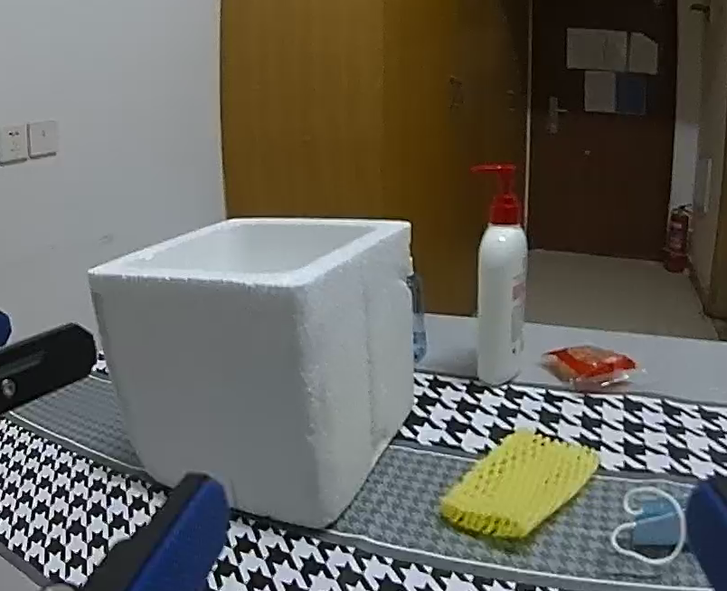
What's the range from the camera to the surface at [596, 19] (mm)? 3264
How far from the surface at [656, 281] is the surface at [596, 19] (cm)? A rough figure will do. 187
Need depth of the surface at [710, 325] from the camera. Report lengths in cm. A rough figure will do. 246
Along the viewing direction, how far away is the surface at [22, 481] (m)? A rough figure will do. 0.38
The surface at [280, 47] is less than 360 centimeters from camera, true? yes
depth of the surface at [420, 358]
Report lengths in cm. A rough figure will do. 56
